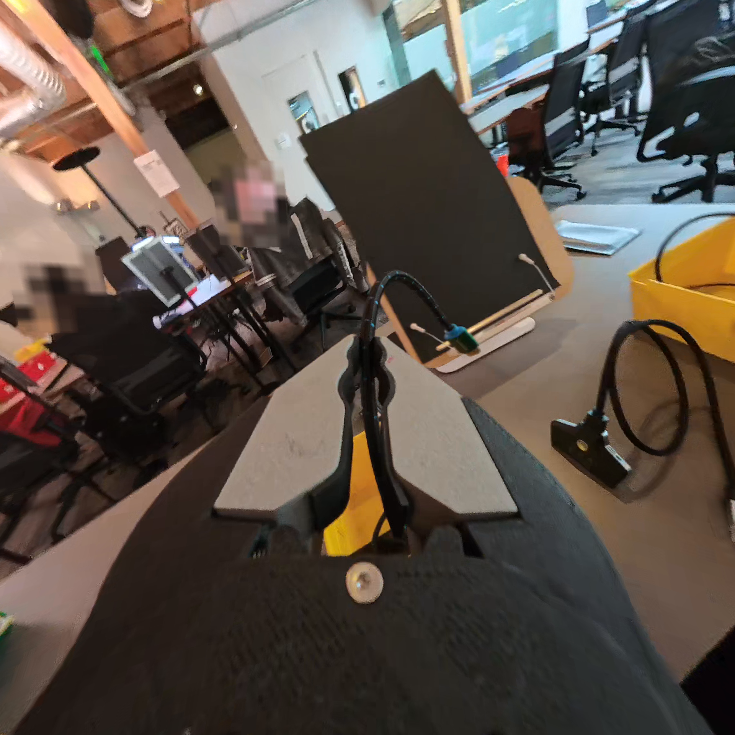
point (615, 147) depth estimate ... 307 cm
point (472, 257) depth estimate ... 55 cm
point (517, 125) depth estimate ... 244 cm
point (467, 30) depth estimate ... 495 cm
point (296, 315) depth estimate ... 196 cm
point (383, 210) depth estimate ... 54 cm
